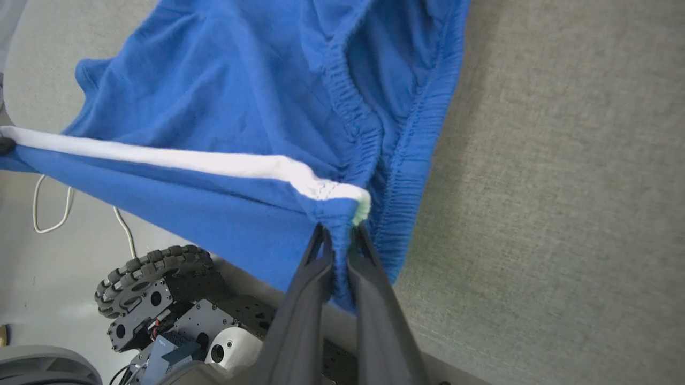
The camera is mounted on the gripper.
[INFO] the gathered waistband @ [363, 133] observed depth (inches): 5
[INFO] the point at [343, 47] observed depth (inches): 5
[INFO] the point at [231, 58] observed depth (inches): 6
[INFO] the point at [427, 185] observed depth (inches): 5
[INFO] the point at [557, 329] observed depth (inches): 5
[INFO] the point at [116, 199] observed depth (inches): 7
